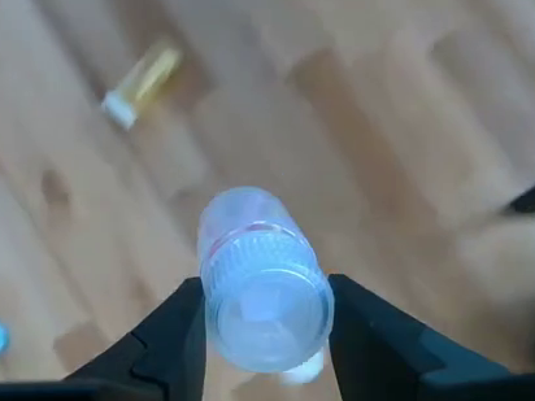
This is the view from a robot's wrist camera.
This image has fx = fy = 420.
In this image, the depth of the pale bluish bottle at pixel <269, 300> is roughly 92 mm.
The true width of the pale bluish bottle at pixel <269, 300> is 27 mm.
